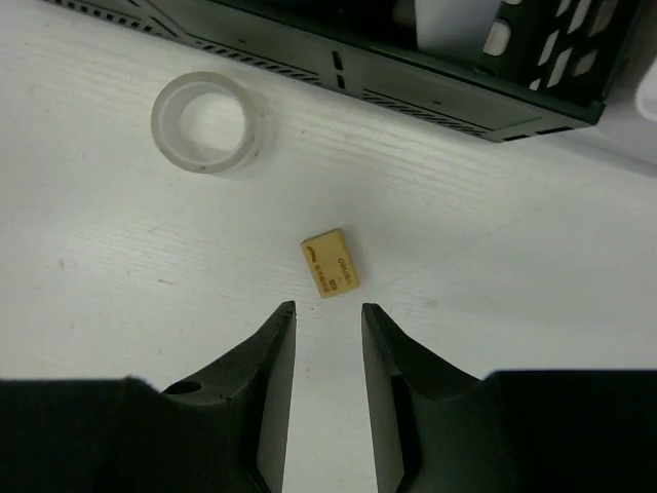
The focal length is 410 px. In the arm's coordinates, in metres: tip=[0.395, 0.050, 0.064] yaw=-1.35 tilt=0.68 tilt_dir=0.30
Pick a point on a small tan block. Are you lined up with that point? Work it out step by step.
Small tan block: at (326, 256)
Spot straight below the gripper: (336, 273)
Gap right in the picture: about -0.005 m
Gap up in the picture: about 0.009 m
Picture right, in the arm's axes = (cos(yaw), sin(yaw)) = (cos(-1.35), sin(-1.35)) = (0.219, -0.976)
Picture up, in the arm's axes = (-sin(yaw), cos(yaw)) = (0.976, 0.219)
Move = gap right * picture right + gap up * picture up = -0.005 * (0.219, -0.976) + 0.009 * (0.976, 0.219) = (0.008, 0.007) m
New position = tip + move = (0.395, 0.050) + (0.008, 0.007) = (0.403, 0.057) m
Distance to move = sqrt(0.008^2 + 0.007^2) = 0.011 m
Lined up (within 0.02 m)? 0.011 < 0.02, so yes
